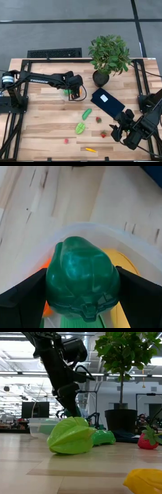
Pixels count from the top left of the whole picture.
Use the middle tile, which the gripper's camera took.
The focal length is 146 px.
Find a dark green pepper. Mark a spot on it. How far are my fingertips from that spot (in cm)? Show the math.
Where the fingertips would meet: pixel (80, 274), depth ≈ 11.0 cm
Dark green pepper: pixel (82, 281), depth ≈ 7.6 cm
Ahead = object depth − fingertip depth = 7.6 − 11.0 = -3.4 cm
Right of the fingertips ≈ -0.2 cm
Down from the fingertips ≈ -0.2 cm
Total distance = √(ahead² + right² + down²) = √((-3.4)² + (-0.2)² + (-0.2)²) = 3.4 cm
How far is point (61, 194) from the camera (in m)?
0.20
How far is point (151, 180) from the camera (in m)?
0.18
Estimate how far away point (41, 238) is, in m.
0.20
